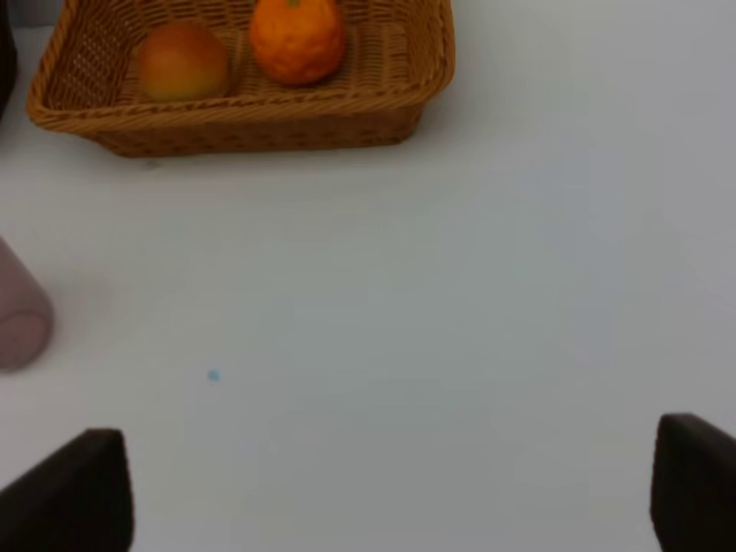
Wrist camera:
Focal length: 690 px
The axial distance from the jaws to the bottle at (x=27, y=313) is 11 inches.
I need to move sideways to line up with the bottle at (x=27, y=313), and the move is 8 inches to the left.
